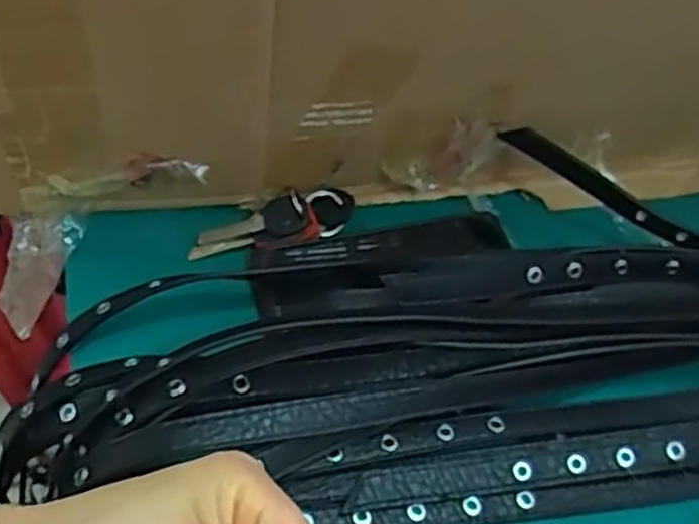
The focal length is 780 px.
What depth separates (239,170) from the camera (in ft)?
1.549

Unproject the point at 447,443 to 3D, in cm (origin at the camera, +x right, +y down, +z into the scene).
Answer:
(5.3, 9.8, 42.0)

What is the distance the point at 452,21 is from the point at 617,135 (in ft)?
0.595

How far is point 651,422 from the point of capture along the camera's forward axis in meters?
0.443

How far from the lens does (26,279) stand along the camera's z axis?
485 millimetres

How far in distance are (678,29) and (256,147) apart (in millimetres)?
248

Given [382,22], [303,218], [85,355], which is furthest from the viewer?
[303,218]

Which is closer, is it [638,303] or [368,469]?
[368,469]

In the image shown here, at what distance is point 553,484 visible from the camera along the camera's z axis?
41.9 centimetres

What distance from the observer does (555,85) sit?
45.7 cm

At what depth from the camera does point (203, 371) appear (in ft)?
1.299

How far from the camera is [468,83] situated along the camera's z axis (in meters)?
0.441

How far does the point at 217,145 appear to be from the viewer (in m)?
0.450

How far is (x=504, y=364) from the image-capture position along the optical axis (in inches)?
17.06

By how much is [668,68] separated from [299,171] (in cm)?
23.2

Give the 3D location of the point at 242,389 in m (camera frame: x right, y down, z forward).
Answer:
(-0.057, 0.069, 0.418)

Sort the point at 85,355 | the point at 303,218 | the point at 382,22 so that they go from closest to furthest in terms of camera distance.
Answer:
the point at 382,22 < the point at 85,355 < the point at 303,218

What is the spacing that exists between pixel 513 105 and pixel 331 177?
4.82 inches

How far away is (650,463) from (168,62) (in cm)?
33.4

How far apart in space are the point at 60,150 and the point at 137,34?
0.095 m

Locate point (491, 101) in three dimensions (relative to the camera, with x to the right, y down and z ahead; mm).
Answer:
(85, -95, 461)

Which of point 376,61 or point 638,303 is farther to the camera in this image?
point 638,303
